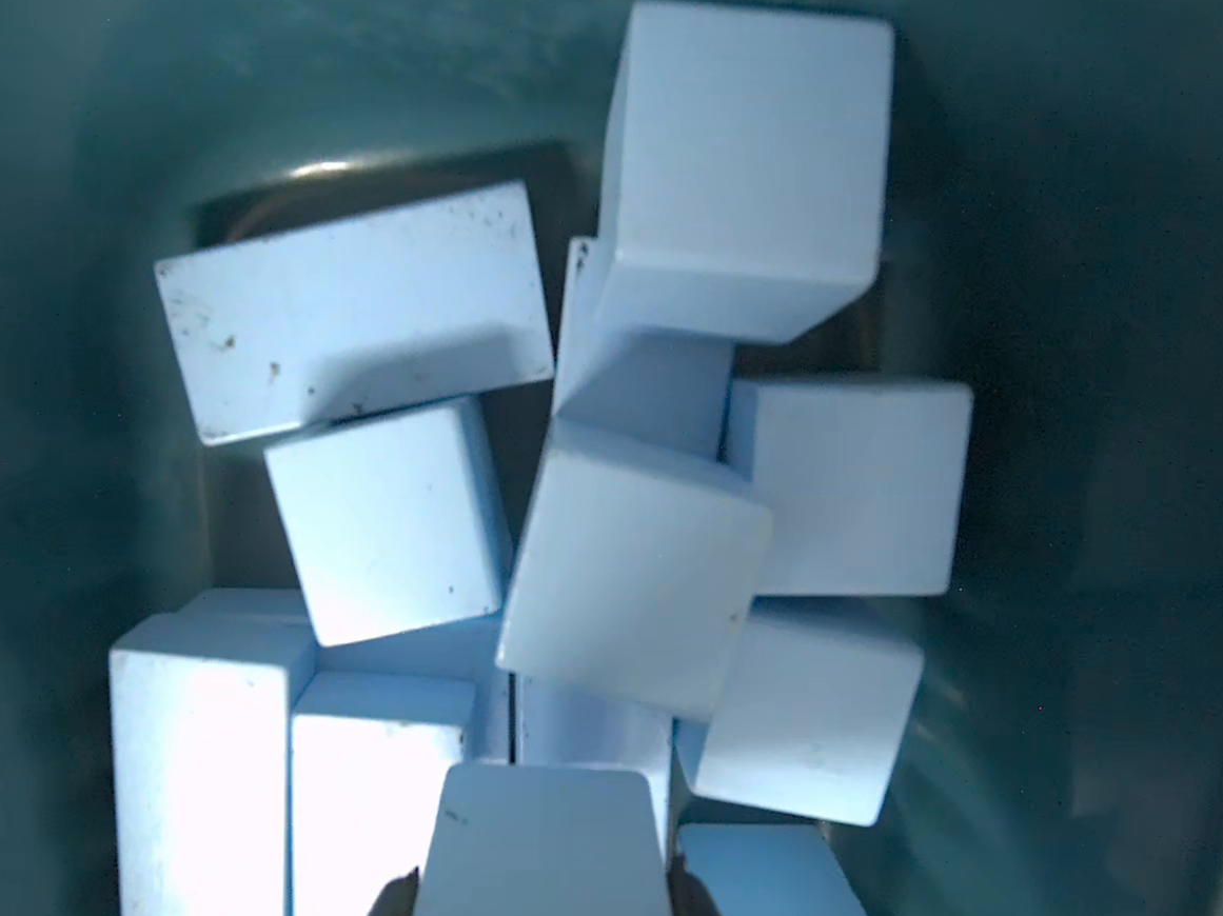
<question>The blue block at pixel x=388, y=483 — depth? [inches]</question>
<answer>4 inches, roughly.</answer>
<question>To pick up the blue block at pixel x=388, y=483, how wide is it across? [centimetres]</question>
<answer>I'd put it at 3 centimetres.</answer>
